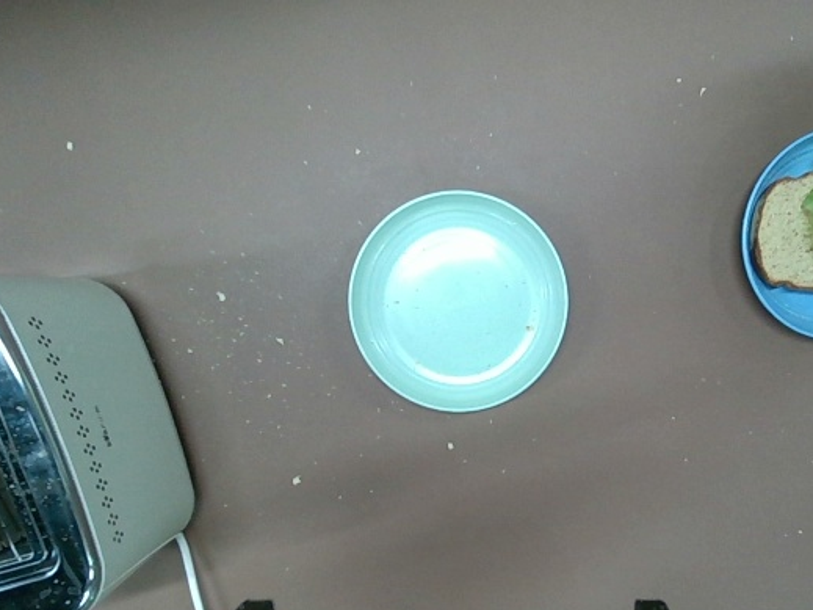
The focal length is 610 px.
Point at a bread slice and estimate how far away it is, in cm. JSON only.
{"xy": [788, 246], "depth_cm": 57.4}
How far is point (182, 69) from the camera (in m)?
0.52
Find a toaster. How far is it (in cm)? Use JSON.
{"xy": [91, 490], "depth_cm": 41.2}
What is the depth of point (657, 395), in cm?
60.3
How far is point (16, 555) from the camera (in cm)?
39.3
